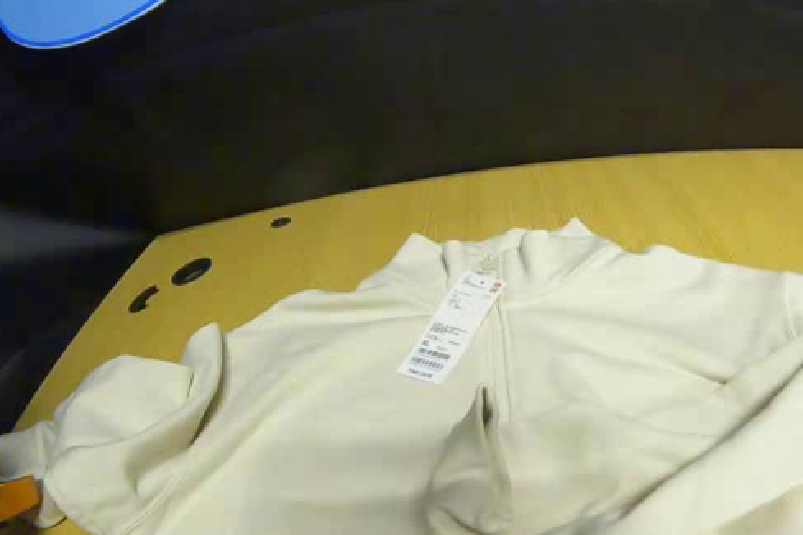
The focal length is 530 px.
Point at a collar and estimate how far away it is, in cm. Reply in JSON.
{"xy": [531, 258], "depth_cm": 43.7}
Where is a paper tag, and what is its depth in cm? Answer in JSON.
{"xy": [450, 327], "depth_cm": 39.6}
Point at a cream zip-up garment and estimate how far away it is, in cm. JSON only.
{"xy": [692, 414], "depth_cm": 29.4}
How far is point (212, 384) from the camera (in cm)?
36.7
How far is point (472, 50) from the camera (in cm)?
46.3
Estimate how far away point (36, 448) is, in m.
0.325
